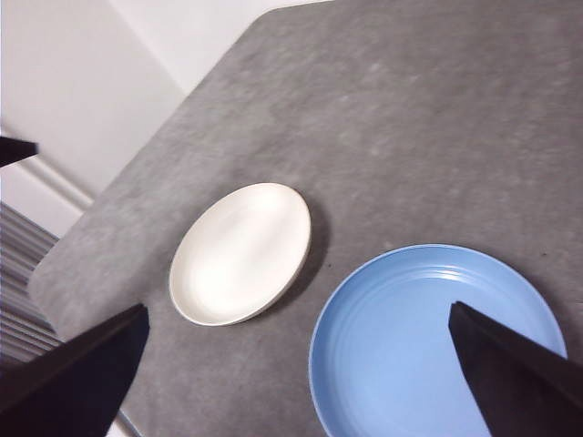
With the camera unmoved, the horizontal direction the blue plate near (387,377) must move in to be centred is left.
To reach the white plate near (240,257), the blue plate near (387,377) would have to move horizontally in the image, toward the left.
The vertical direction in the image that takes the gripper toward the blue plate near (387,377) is down.
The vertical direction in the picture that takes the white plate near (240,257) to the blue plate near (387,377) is down.
